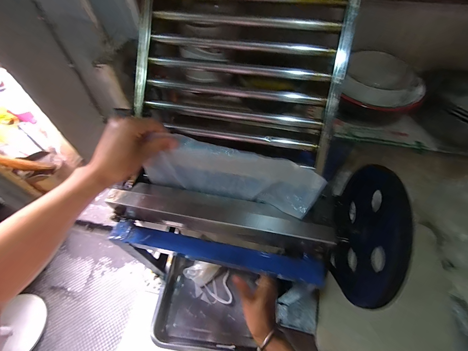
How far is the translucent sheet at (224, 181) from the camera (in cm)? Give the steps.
Edges: (153, 158), (318, 197)
Actual size ≈ 27.0 cm
Size in the image = √((318 - 153)² + (197 - 158)²) = 170 px
Focal length ≈ 230 px
Depth = focal length × actual size / size in the image = 230 × 27.0 / 170 = 36.5 cm
